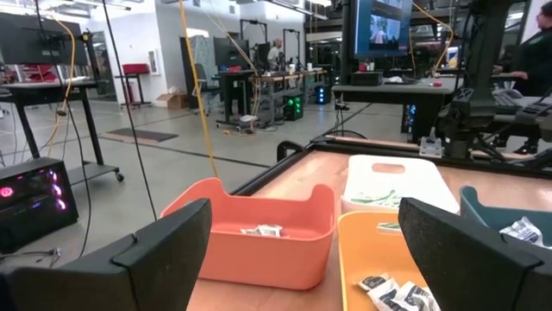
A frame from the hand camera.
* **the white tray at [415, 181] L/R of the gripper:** Right
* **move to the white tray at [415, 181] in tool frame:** 212 millimetres to the right, 136 millimetres down and 318 millimetres forward
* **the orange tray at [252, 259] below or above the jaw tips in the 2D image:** Below
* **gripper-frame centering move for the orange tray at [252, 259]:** 39 millimetres to the left and 150 millimetres down
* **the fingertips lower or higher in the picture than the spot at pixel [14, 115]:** Lower
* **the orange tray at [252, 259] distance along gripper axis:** 148 millimetres
